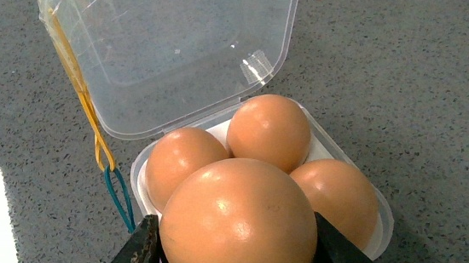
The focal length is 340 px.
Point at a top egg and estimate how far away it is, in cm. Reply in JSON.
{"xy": [269, 129], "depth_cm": 15.3}
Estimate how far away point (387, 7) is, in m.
0.290
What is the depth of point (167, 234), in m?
0.086
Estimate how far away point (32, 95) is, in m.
0.263
